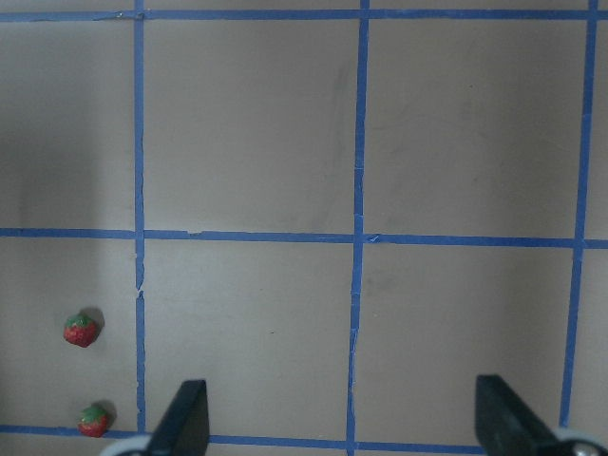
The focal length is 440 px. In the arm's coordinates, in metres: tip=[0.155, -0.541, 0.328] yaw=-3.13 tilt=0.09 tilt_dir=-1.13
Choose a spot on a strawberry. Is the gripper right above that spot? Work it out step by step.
Strawberry: at (81, 330)
Where the gripper would land: (331, 275)
Gap right in the picture ≈ -0.272 m
Gap up in the picture ≈ -0.053 m
Picture right, in the arm's axes = (cos(yaw), sin(yaw)) = (cos(-3.13), sin(-3.13)) = (-1.000, -0.012)
Picture up, in the arm's axes = (-sin(yaw), cos(yaw)) = (0.012, -1.000)
Move = gap right × picture right + gap up × picture up = -0.272 × (-1.000, -0.012) + (-0.053) × (0.012, -1.000) = (0.271, 0.056) m
New position = tip + move = (0.155, -0.541) + (0.271, 0.056) = (0.426, -0.485) m
Length of the move = √(0.271² + 0.056²) = 0.277 m
Lined up (within 0.02 m)? 0.277 ≥ 0.02, so no
